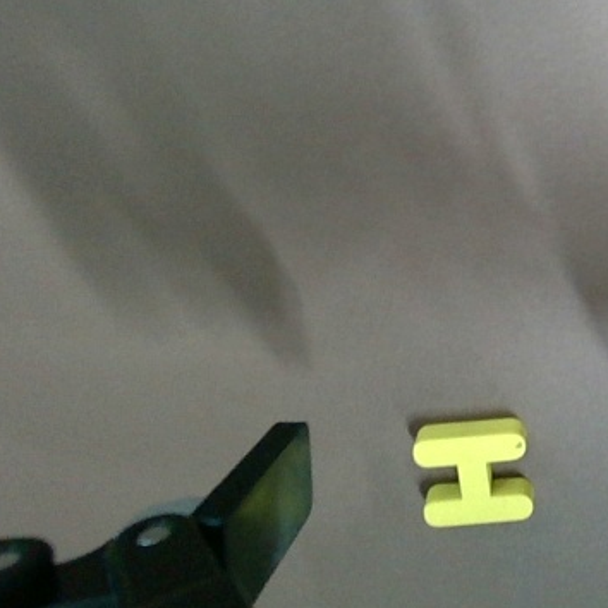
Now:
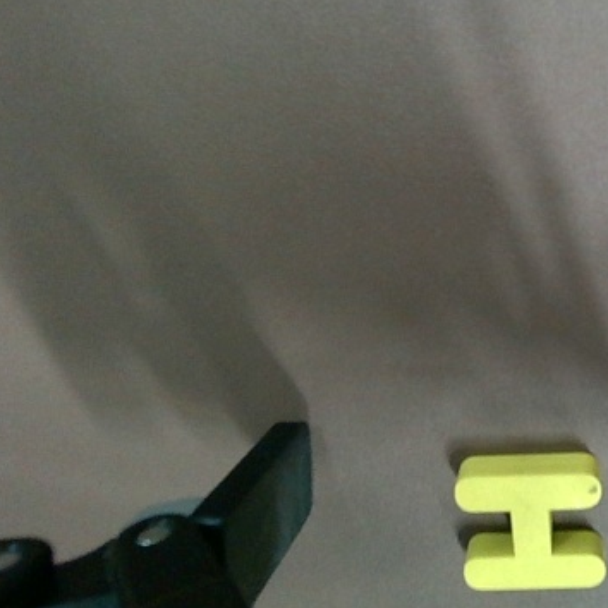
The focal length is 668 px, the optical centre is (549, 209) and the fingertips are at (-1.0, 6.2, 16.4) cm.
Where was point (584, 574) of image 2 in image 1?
[516, 510]
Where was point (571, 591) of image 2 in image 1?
[508, 524]
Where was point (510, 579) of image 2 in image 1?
[460, 517]
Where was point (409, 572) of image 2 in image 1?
[381, 517]
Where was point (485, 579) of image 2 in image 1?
[440, 518]
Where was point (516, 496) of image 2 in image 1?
[460, 453]
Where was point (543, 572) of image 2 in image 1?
[485, 510]
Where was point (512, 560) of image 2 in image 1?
[460, 502]
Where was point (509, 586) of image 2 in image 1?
[459, 523]
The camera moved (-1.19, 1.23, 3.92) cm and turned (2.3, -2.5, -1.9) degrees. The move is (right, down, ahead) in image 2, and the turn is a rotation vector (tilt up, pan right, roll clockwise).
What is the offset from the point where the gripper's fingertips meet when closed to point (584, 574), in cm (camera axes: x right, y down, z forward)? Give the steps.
In image 1: (516, 510)
Lens distortion: small
Without the rotation = (516, 510) rotated by (-2.3, 2.5, 1.9) degrees = (534, 542)
Parallax in x = 534 - 584 = -50 px
Pixels from centre = 534 - 549 = -15 px
Depth = (focal length · move right - pixels from centre · move ahead) / parallax = (668 · (-1.19) - (-15) · 3.92) / (-50) = (-794.92 - (-58.8)) / (-50) = -736.12 / (-50) = 14.7 cm
Right of the camera = (x - centre x) · depth / focal length = (584 - 549) · 14.7 / 668 = 0.8 cm
Down from the camera = (y - centre y) · depth / focal length = (574 - 209) · 14.7 / 668 = 8.0 cm
From the fingertips = (right, down, depth) - fingertips = (0.8, 8.0, 14.7) - (-1.0, 6.2, 16.4) = (1.8, 1.8, -1.7) cm
Would closing now pinch that exact spot? maybe
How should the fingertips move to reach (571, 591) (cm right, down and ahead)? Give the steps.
In image 1: (508, 524)
Lens distortion: small
Without the rotation = (508, 524) rotated by (-2.3, 2.5, 1.9) degrees = (526, 556)
Parallax in x = 526 - 571 = -45 px
Pixels from centre = 526 - 549 = -23 px
Depth = (focal length · move right - pixels from centre · move ahead) / parallax = (668 · (-1.19) - (-23) · 3.92) / (-45) = (-794.92 - (-90.16)) / (-45) = -704.76 / (-45) = 15.7 cm
Right of the camera = (x - centre x) · depth / focal length = (571 - 549) · 15.7 / 668 = 0.5 cm
Down from the camera = (y - centre y) · depth / focal length = (591 - 209) · 15.7 / 668 = 9.0 cm
From the fingertips = (right, down, depth) - fingertips = (0.5, 9.0, 15.7) - (-1.0, 6.2, 16.4) = (1.5, 2.8, -0.7) cm
Would closing now pinch that exact spot? no
